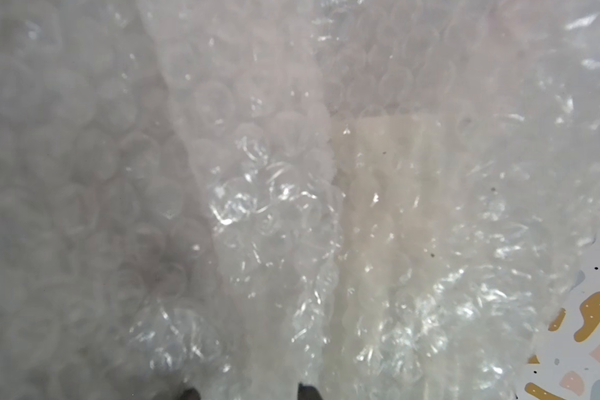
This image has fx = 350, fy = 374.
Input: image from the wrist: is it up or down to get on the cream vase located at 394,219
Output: Up
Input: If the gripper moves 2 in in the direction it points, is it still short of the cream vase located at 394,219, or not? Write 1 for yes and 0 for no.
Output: 0
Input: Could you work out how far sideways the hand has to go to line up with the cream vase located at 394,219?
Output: Right: 1.9 in
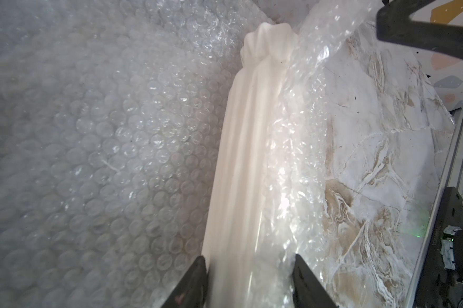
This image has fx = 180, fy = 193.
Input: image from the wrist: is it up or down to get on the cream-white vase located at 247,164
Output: Up
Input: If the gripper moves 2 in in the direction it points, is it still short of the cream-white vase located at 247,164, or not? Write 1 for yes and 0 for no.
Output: 0
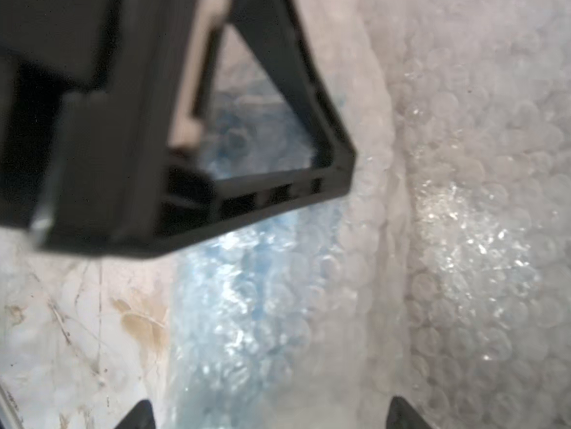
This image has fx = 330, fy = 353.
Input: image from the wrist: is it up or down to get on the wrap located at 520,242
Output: Up
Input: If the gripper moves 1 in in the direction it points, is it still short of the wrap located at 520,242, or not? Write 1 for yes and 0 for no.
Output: 1
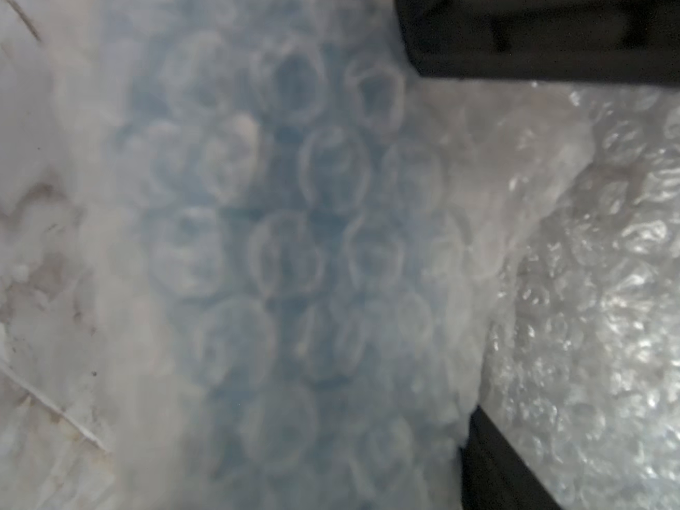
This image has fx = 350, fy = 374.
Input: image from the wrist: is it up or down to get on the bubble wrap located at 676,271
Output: Up
